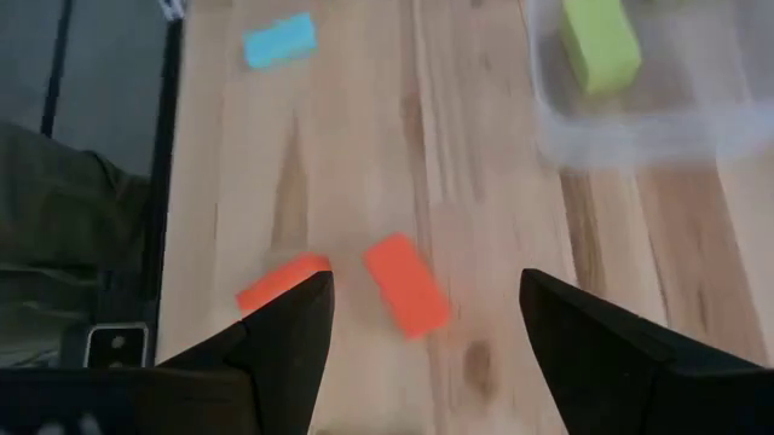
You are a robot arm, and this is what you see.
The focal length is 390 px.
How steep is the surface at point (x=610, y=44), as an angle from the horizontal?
3°
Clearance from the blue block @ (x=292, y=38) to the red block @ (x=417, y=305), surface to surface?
190 mm
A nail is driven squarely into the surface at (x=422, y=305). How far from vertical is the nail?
5°
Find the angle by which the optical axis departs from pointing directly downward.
21°
